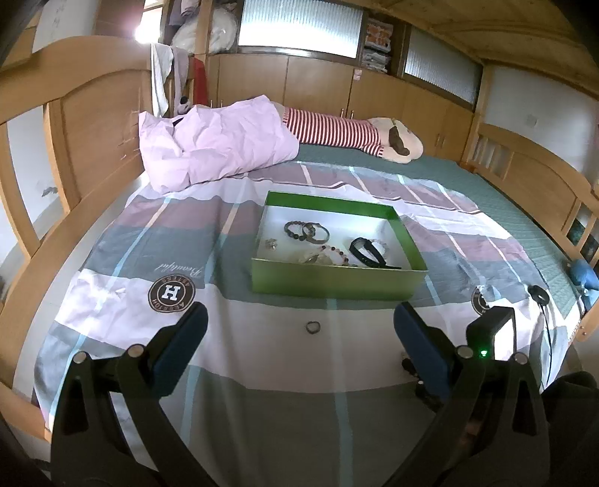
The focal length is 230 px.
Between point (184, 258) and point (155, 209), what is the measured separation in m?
0.21

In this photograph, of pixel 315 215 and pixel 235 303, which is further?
pixel 315 215

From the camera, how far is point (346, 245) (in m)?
0.47

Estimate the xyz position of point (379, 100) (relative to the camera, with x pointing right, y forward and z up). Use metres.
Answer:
(0.492, 1.175, 0.848)

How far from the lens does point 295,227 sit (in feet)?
1.60

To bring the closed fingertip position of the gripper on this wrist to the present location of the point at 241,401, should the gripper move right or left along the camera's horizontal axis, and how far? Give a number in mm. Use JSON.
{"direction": "left", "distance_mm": 66}

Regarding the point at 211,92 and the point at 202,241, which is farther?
the point at 211,92

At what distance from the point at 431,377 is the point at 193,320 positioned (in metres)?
0.10

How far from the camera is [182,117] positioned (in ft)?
2.13

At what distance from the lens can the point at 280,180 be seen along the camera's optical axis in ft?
2.24

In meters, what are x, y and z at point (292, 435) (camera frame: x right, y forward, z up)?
(-0.008, 0.183, -0.217)

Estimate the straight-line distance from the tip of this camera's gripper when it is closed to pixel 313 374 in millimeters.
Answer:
183

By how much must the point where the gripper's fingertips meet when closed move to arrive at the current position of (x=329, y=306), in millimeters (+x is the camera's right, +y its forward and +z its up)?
(46, 212, -70)

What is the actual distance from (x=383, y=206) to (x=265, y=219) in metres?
0.26

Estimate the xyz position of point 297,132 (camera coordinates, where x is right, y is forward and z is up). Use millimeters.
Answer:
(-12, 1032, 507)

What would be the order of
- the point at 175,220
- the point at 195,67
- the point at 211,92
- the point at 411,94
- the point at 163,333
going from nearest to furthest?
the point at 163,333 → the point at 175,220 → the point at 195,67 → the point at 211,92 → the point at 411,94

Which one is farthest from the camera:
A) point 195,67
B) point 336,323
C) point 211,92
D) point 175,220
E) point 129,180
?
point 211,92

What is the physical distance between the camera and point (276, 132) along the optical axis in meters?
0.74

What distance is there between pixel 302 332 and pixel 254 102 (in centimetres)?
82.8

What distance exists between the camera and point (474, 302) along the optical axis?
0.36 metres

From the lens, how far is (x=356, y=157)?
1002 mm

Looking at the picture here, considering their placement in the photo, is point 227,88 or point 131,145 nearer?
point 131,145

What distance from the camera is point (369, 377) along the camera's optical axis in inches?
9.89

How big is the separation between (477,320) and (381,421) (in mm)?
166

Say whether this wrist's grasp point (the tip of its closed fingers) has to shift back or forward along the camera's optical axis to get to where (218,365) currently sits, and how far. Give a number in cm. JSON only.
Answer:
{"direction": "forward", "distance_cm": 10.3}

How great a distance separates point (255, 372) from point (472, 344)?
241 millimetres

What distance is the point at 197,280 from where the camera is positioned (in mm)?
344
